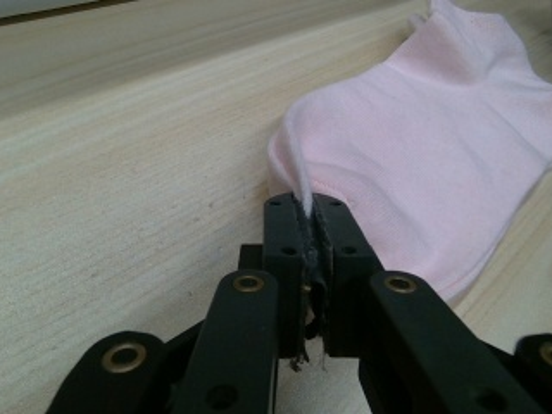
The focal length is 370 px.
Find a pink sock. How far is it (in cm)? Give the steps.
Location: (428, 140)
Opposite edges: (355, 78), (515, 209)
Apparent size = √((515 − 355)² + (209 − 78)²) = 207 px
True size ≈ 7.8 cm
Distance = focal length × true size ÷ apparent size = 370 × 7.8 ÷ 207 = 13.9 cm
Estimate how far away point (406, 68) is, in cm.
17.0
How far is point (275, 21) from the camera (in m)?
0.175
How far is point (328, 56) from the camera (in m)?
0.171
